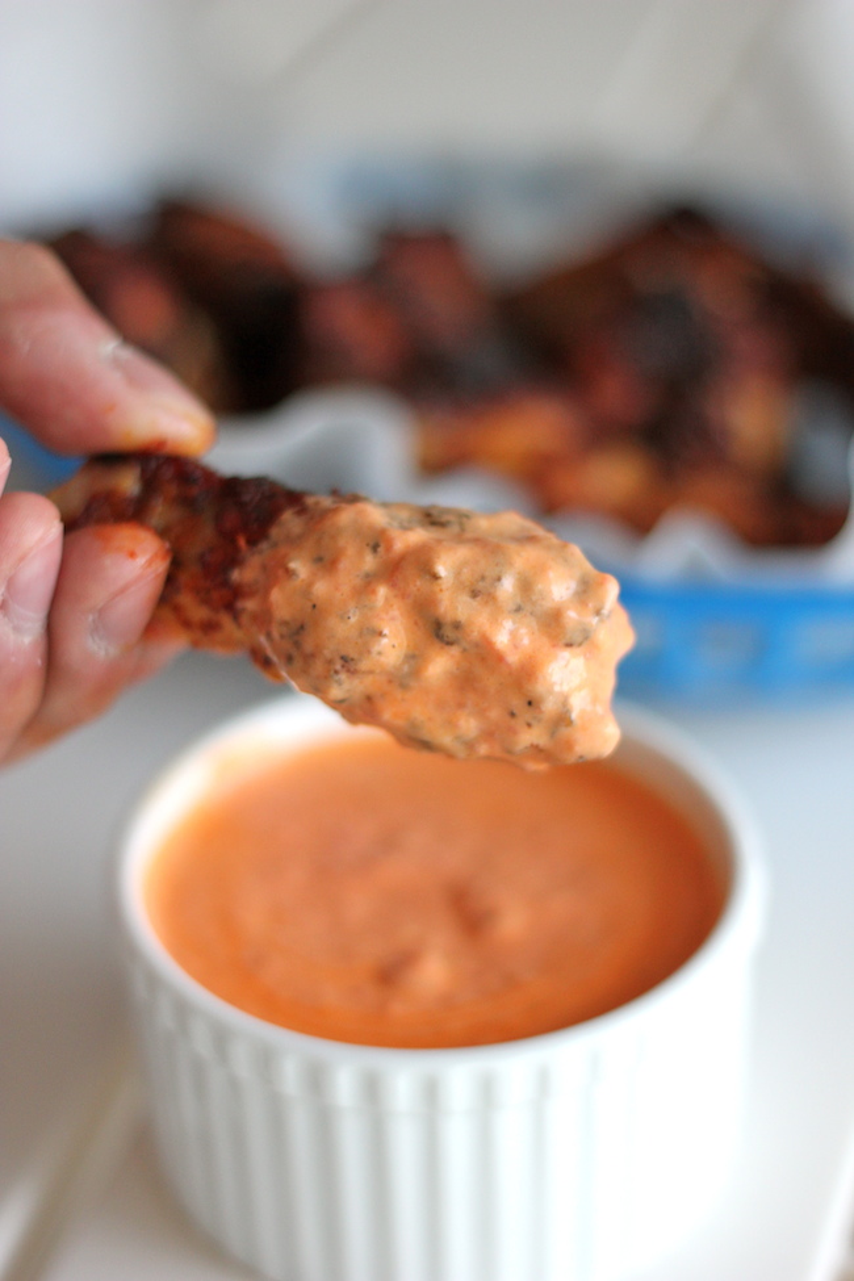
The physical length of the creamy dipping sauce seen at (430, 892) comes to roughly 8.7 centimeters.
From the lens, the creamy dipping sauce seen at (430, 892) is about 31.6 centimeters away.
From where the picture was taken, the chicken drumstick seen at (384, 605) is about 26.0 centimeters away.
